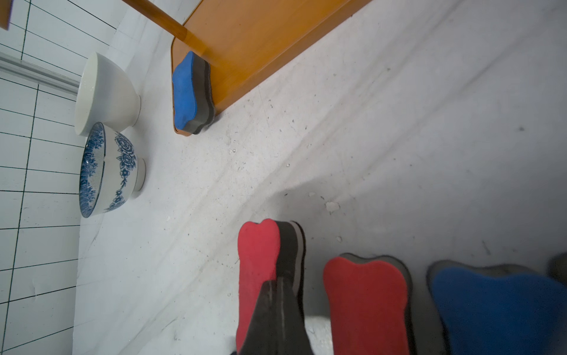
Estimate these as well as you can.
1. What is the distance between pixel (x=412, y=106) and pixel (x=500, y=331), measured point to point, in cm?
9.2
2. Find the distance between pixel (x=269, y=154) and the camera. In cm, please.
16.0
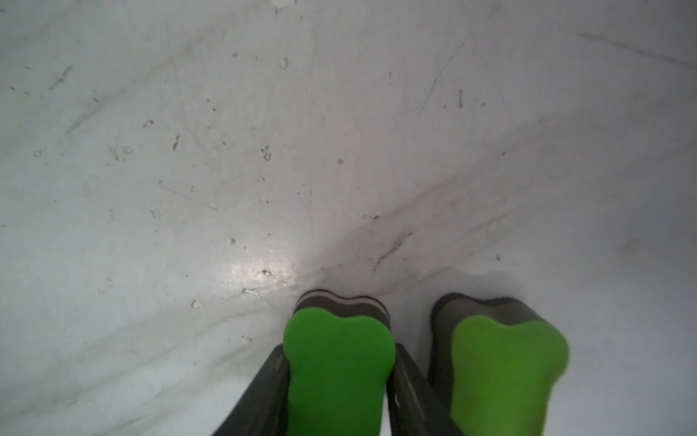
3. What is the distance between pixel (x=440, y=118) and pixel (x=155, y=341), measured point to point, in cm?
15.0
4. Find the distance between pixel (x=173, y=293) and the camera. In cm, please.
10.7
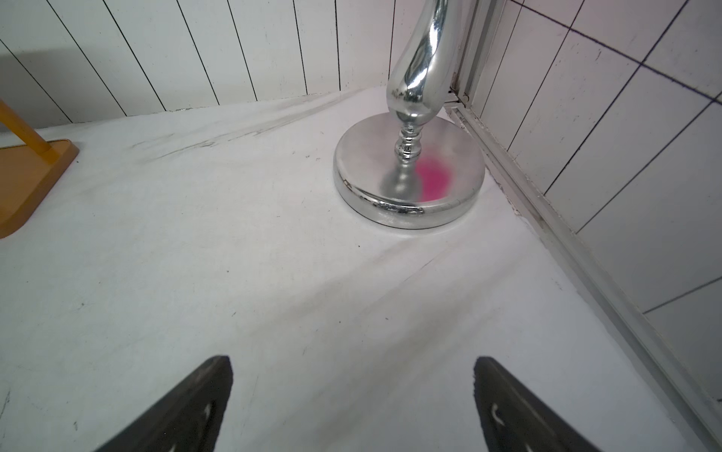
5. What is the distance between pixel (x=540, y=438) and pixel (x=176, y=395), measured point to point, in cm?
9.9
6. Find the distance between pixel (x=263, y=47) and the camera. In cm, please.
34.4
